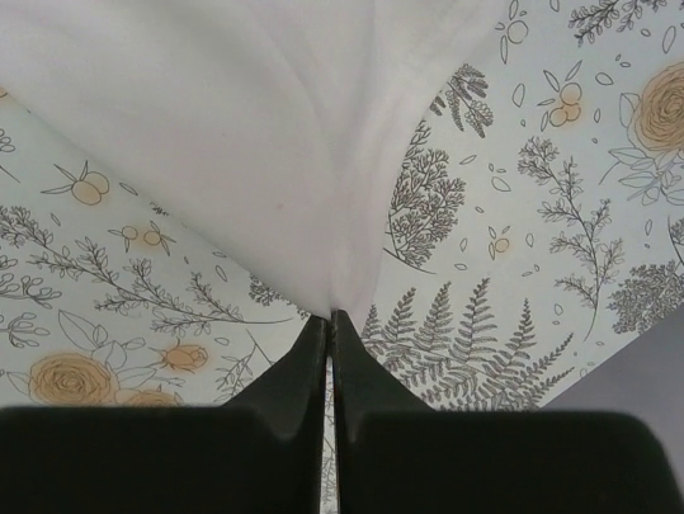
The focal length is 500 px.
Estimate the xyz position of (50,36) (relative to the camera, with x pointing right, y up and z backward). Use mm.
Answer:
(-95, 72, -159)

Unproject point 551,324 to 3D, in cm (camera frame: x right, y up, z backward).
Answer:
(11.3, -3.6, -27.1)

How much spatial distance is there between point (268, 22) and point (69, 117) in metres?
0.078

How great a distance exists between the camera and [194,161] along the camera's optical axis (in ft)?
0.618

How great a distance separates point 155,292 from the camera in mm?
220

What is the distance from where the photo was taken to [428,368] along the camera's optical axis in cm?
27.4

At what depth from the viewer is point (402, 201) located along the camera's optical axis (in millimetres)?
216

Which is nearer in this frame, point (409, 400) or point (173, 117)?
point (409, 400)

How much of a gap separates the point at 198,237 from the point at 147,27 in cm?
8.3

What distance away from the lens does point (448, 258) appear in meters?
0.236

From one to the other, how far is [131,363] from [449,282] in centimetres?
15.9

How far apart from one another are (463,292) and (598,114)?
99 mm

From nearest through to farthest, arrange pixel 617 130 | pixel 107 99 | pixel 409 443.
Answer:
pixel 409 443, pixel 107 99, pixel 617 130

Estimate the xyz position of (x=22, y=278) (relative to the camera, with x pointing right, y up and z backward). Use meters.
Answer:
(-0.134, -0.009, -0.205)

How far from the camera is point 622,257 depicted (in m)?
0.253

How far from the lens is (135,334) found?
0.753ft

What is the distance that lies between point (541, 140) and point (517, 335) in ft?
0.360

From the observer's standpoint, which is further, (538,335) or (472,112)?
(538,335)

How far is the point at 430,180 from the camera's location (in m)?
0.213

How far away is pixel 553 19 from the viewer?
7.32 inches

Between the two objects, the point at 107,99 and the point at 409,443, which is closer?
the point at 409,443

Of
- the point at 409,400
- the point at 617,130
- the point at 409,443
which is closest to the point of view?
the point at 409,443
